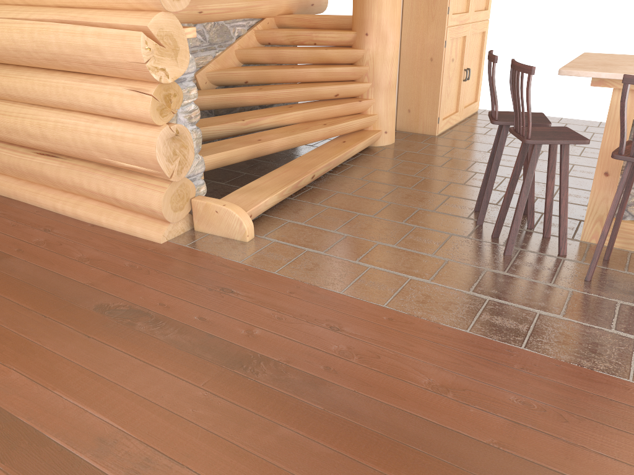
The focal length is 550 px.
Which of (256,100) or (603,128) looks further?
(603,128)

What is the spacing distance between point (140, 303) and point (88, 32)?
1897mm

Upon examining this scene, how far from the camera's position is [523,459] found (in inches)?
89.0

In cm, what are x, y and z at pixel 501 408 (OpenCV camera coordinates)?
(85, 79, 254)

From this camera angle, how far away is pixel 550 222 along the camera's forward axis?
4.18 meters

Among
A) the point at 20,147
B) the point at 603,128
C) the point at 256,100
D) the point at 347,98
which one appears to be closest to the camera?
the point at 20,147

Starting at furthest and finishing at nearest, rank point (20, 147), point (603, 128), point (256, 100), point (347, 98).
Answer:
point (603, 128) → point (347, 98) → point (256, 100) → point (20, 147)

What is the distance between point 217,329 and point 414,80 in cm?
498

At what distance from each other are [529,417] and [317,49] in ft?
16.0

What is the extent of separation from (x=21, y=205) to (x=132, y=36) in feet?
7.31

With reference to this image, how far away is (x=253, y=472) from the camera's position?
2206 mm

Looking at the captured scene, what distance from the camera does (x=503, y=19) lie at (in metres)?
10.7

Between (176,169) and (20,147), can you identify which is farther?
(20,147)

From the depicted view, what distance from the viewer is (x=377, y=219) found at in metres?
4.59

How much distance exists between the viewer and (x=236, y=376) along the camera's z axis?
2.74 meters

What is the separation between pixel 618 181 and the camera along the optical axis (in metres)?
3.92

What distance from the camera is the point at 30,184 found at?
16.4 feet

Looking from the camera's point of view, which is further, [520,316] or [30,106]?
[30,106]

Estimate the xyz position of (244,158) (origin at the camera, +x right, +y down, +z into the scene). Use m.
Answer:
(-0.66, -0.72, 5.01)

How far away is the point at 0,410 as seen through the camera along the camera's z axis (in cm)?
253

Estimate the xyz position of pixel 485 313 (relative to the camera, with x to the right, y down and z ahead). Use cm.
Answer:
(100, 45, 327)

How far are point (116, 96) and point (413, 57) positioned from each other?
13.8ft

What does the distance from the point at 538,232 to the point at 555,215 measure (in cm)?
44
